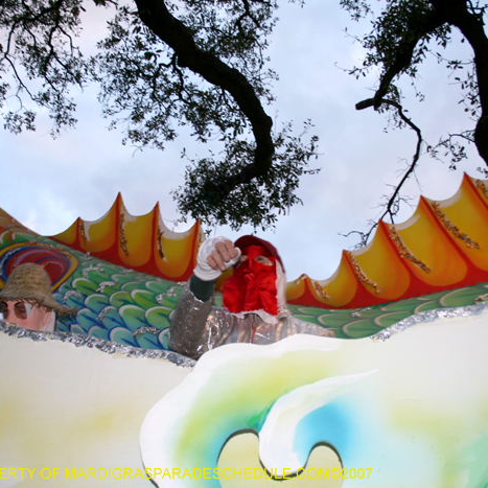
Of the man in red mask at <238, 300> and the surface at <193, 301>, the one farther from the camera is the man in red mask at <238, 300>.
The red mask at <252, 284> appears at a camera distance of 2.07 meters.
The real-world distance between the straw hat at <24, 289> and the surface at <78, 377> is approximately 0.86 meters.
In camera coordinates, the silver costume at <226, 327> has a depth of 1.94 meters.
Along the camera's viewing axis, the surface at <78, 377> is 1.21 meters out.
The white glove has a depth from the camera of 1.71 meters.
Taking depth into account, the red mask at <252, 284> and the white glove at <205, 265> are 0.39 meters apart.
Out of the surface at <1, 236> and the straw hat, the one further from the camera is the surface at <1, 236>.
